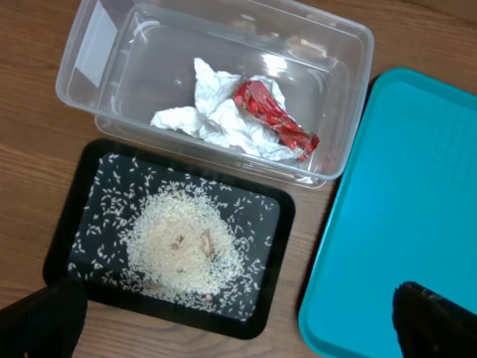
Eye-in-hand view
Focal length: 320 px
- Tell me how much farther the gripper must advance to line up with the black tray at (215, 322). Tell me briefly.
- About 22.2 cm along the axis.
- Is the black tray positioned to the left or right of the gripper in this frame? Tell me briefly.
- left
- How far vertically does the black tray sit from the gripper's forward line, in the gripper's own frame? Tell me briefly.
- Shift 27.7 cm down to line up.
